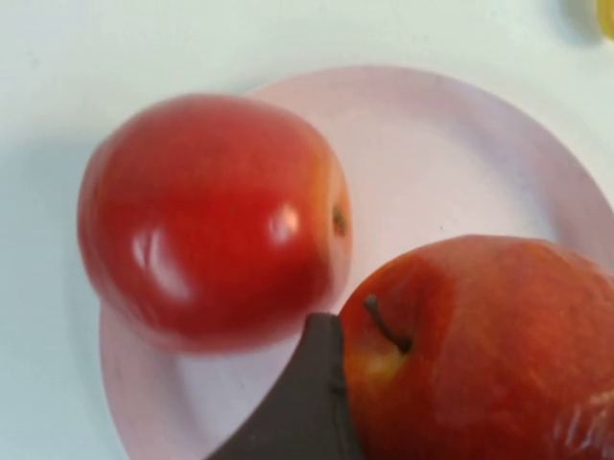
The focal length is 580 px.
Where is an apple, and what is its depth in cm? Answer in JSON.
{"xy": [214, 222], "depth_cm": 14.2}
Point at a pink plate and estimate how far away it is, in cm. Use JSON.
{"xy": [444, 162], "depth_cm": 22.3}
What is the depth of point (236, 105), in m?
0.165
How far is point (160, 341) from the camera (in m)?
0.160
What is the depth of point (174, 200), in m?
0.141
